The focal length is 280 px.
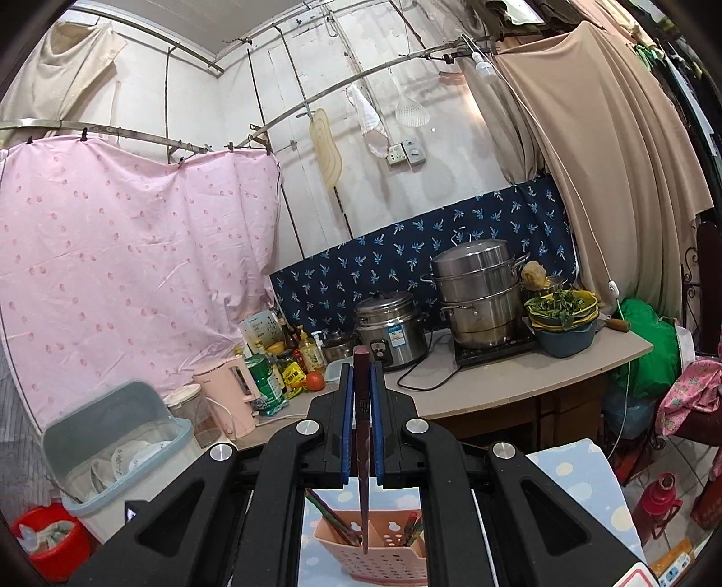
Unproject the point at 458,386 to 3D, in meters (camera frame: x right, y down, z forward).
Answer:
(0.282, 0.246, 0.770)

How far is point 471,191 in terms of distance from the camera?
116.4 centimetres

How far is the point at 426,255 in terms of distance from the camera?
46.09 inches

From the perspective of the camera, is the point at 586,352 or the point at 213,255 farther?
the point at 213,255

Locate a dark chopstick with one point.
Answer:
(362,407)

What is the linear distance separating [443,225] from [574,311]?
0.67m

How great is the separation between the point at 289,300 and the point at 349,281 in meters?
0.35

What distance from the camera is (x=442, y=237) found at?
113.3cm

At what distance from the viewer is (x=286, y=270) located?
137.7 centimetres

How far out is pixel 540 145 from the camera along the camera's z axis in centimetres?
83.0

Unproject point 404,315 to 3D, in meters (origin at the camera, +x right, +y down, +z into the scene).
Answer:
(0.151, 0.043, 1.009)

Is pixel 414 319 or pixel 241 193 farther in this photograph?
pixel 241 193

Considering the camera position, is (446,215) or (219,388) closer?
(219,388)

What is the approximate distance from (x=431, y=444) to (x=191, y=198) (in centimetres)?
130.3

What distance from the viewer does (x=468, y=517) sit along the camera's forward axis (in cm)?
3.9

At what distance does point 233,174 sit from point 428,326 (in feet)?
3.89

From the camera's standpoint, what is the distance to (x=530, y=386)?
0.62 metres

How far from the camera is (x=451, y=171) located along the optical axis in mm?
1166

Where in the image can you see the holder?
(375,551)
